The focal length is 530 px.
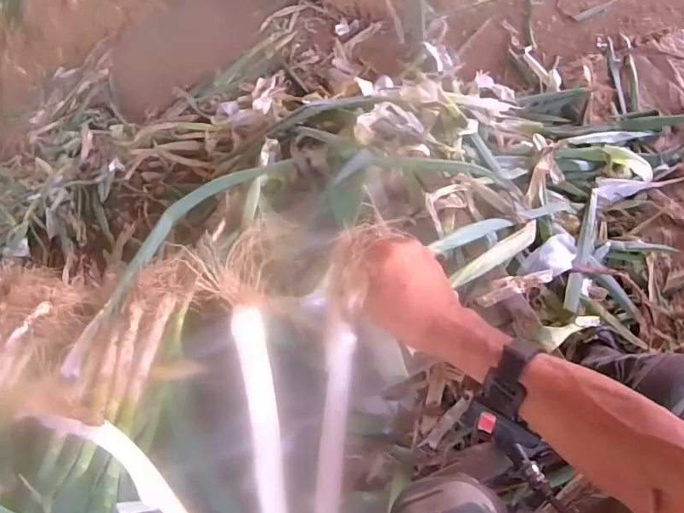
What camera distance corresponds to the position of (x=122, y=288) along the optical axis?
741 millimetres

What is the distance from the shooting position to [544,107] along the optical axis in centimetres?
110.9

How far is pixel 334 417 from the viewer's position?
0.43 meters

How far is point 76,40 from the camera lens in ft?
6.37

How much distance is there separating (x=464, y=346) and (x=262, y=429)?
164 mm

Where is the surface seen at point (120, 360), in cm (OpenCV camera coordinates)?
(-31.6, 15.9, 70.3)

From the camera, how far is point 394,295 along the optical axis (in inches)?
16.41

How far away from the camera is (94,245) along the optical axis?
1336 mm

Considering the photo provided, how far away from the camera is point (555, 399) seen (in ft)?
1.08

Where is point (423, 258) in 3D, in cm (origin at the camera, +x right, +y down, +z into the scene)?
(6.8, 0.2, 43.5)

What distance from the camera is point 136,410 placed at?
0.69 m

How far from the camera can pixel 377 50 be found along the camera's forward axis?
4.628ft

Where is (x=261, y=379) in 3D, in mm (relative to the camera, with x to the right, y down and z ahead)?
(-55, 87, 357)
